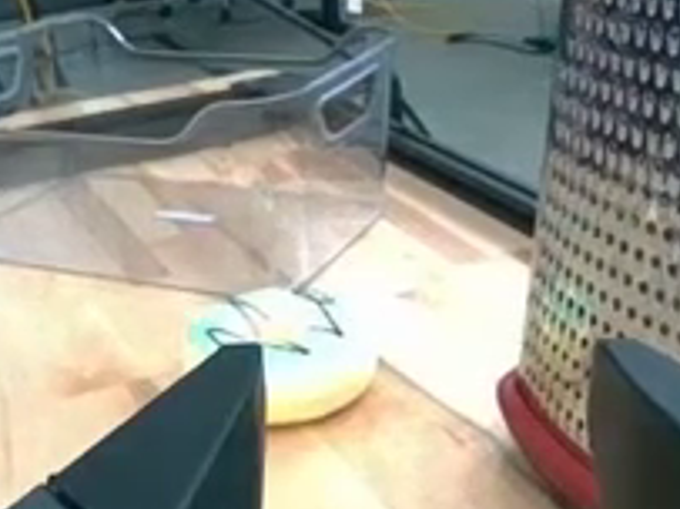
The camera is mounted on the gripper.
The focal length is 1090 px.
The spot at (350, 349) is how far from the camera?
A. 44.4 centimetres
B. 150.8 centimetres
C. 81.9 centimetres
D. 277.9 centimetres
A.
From the camera, how far is the spot at (490, 58)?
A. 827.8 centimetres
B. 3235.3 centimetres
C. 418.7 centimetres
D. 1636.5 centimetres
C.
Can you tell if the spot at (581, 95) is more than 16 centimetres away from the camera?
A. Yes
B. No
A.
Could you check which is nearer to the camera, the spot at (279, 182) or the spot at (256, 386)?
A. the spot at (256, 386)
B. the spot at (279, 182)
A.
depth from camera for the spot at (219, 447)
A. 8.3 centimetres
B. 13.3 centimetres
C. 3.2 centimetres
D. 5.2 centimetres
A.
Depth to the spot at (313, 450), please.
A. 73.7 centimetres
B. 24.6 centimetres
C. 42.6 centimetres
C.
Calculate the distance from the spot at (219, 447) to the spot at (490, 58).
A. 421.8 centimetres
B. 73.1 centimetres
C. 131.1 centimetres
D. 235.2 centimetres
A.
